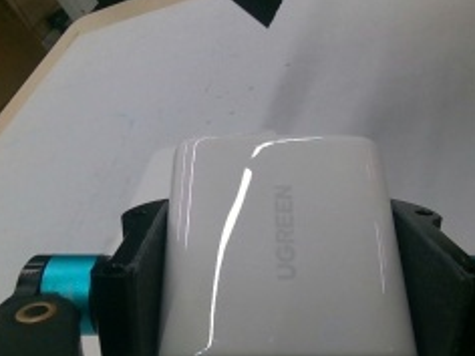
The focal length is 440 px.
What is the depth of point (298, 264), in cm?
7.6
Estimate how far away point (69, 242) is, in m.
0.311
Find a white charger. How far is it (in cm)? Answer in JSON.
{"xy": [286, 310], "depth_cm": 7.2}
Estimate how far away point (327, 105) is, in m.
0.287
